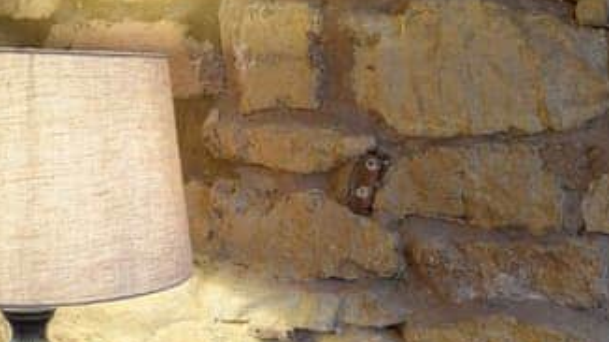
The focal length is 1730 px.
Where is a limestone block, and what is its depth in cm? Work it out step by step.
Pixel: (477, 68)
Opposite edges: (354, 60), (608, 77)
Span in pixels = sqrt((608 - 354)**2 + (77 - 60)**2) = 255 px
True span ~ 25.5 cm
Distance from the camera = focal length * true span / span in pixels = 1730 * 25.5 / 255 = 173.0 cm
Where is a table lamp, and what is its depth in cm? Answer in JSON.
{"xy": [23, 249], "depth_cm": 160.8}
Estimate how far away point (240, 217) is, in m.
1.888
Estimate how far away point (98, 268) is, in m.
1.635
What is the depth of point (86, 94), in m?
1.610
